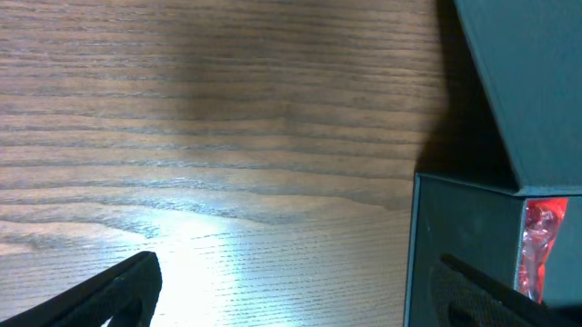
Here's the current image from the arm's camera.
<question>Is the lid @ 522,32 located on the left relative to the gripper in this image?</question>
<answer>No.</answer>
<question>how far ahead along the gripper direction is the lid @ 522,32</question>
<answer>Estimated 0.109 m.</answer>
